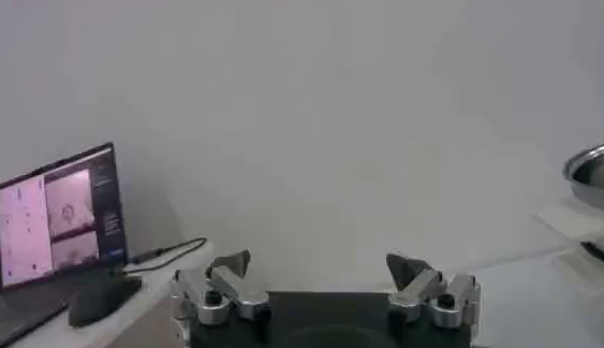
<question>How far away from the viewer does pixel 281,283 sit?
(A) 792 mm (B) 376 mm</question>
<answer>A</answer>
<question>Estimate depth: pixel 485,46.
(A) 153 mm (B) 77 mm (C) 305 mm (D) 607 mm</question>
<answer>D</answer>
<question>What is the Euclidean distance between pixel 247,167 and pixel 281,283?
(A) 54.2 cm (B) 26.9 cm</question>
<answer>B</answer>
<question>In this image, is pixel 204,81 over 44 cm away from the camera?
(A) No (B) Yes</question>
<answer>B</answer>
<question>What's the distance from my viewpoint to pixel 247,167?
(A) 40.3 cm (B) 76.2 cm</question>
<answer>B</answer>
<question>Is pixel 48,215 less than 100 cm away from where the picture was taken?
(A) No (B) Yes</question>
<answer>B</answer>
